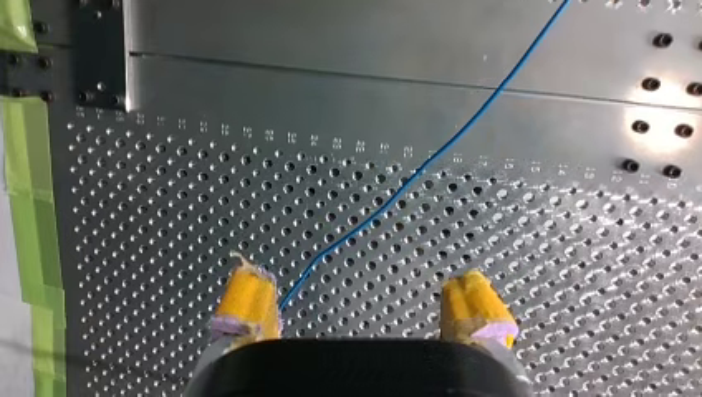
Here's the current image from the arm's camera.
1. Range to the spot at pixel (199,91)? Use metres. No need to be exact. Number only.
0.43
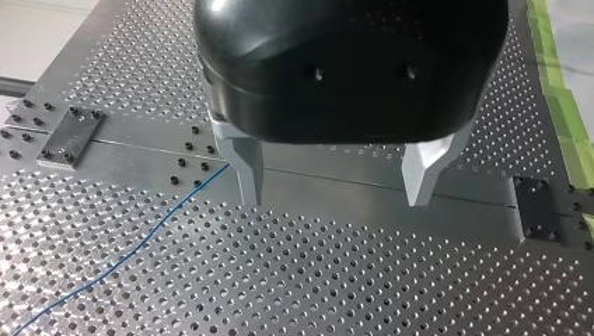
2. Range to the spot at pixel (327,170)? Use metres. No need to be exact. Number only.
0.58
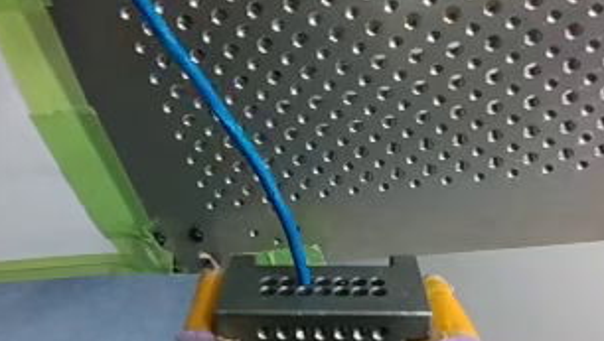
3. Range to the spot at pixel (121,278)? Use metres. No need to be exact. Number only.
0.59
